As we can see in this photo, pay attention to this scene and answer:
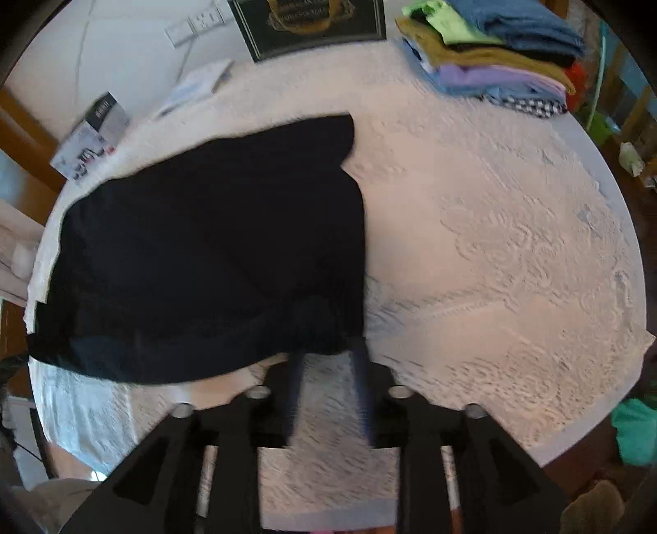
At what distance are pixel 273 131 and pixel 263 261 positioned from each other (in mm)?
175

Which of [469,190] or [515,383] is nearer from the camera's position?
[515,383]

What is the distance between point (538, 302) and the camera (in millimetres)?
162

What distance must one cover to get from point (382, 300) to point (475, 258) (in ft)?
0.291

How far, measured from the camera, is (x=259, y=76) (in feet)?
1.135

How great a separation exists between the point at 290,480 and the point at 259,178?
11.47 inches

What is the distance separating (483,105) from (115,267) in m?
0.524

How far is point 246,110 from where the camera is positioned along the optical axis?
1.014 ft

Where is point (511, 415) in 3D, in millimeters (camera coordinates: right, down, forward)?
(153, 113, 141)

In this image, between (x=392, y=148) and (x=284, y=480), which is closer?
(x=284, y=480)

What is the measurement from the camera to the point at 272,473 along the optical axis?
165 millimetres

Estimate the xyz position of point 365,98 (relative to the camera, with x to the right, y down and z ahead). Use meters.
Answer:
(0.053, -0.234, 0.270)

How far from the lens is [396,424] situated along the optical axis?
6.9cm

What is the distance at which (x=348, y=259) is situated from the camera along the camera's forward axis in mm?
202

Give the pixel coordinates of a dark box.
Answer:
(308, 24)

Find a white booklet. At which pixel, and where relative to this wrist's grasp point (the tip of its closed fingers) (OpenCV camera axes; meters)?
(192, 86), offset (-0.290, -0.454, 0.249)

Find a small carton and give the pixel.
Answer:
(90, 131)

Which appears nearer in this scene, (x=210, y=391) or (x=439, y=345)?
(x=439, y=345)

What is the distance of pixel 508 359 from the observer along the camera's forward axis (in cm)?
15.6

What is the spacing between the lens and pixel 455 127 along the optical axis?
23.2cm
